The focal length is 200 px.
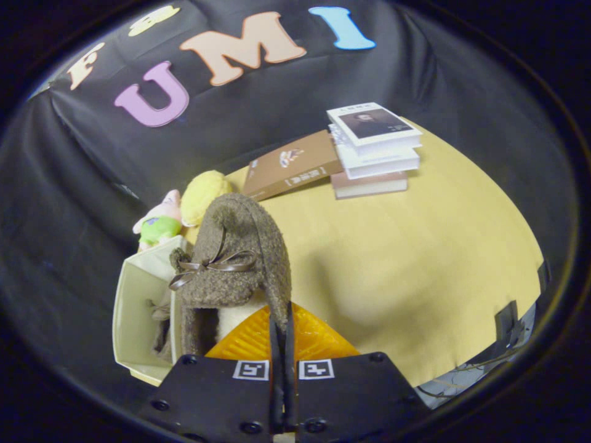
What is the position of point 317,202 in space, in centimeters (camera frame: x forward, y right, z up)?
(45.7, 5.0, 5.1)

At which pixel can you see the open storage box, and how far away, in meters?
[138, 307], 0.287 meters

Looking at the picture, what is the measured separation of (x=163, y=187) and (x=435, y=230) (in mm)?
1044

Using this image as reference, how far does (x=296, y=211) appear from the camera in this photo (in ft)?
1.500

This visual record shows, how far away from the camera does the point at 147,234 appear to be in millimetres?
485

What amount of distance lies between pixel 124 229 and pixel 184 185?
1.281 feet

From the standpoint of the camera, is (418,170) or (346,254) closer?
(346,254)

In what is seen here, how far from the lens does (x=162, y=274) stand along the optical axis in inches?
14.95

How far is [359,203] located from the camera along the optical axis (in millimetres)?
417

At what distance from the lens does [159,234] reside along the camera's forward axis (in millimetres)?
486

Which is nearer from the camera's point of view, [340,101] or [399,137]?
[399,137]

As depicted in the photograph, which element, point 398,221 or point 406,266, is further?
point 398,221

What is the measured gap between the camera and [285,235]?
426 millimetres

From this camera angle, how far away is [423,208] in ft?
1.175

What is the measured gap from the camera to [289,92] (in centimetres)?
57.3

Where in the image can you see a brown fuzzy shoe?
[230, 258]

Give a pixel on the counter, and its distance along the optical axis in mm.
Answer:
(409,258), 311 mm

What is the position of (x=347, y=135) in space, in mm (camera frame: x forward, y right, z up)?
(412, 120, 225)

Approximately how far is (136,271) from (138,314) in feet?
0.371

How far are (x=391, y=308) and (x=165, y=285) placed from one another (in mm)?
484
